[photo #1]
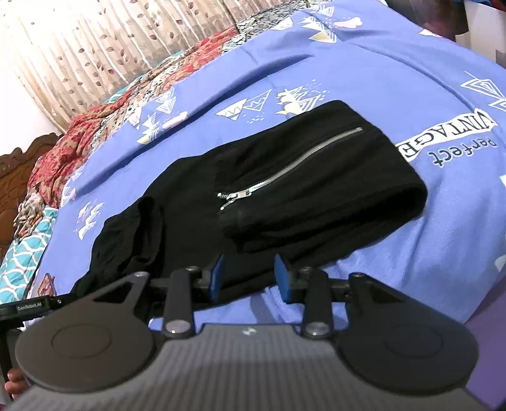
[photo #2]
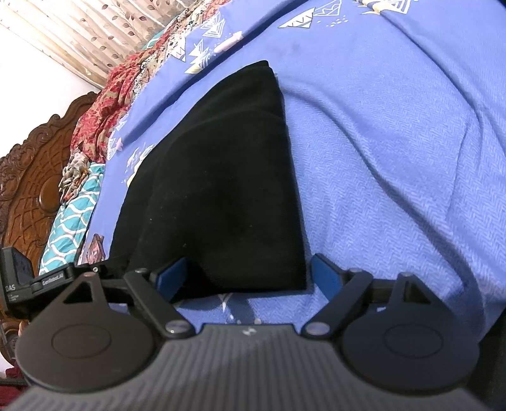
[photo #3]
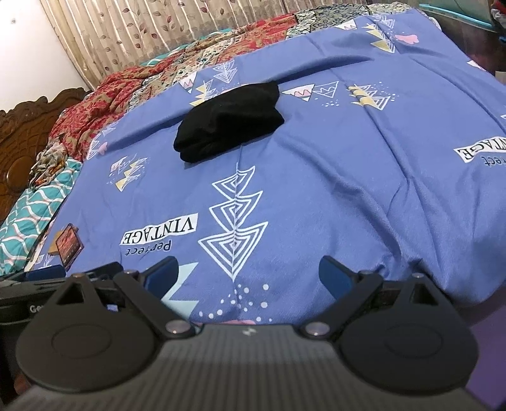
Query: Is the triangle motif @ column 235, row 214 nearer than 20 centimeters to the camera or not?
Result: No
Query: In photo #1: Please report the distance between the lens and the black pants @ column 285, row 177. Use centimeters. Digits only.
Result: 23.4
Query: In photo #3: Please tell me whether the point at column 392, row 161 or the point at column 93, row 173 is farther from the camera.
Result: point at column 93, row 173
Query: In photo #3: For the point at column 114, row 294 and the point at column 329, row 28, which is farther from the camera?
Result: point at column 329, row 28
